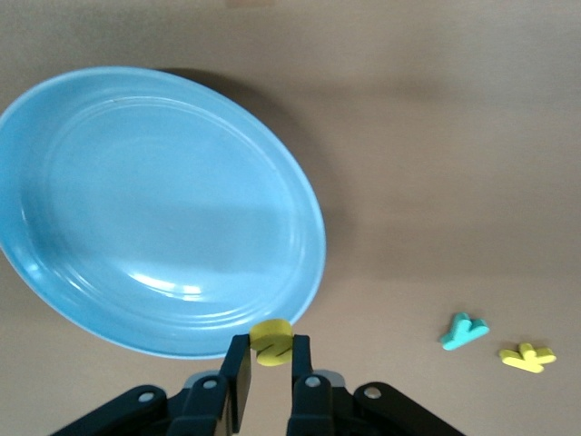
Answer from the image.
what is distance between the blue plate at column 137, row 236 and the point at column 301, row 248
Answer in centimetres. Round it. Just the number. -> 11
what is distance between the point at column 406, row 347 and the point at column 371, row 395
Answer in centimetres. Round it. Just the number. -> 19
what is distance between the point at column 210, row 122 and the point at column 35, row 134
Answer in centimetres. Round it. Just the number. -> 9
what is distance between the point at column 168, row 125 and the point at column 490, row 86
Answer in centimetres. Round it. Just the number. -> 17
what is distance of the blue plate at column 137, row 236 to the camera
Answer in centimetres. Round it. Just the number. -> 23
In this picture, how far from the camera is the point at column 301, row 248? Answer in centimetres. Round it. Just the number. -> 22
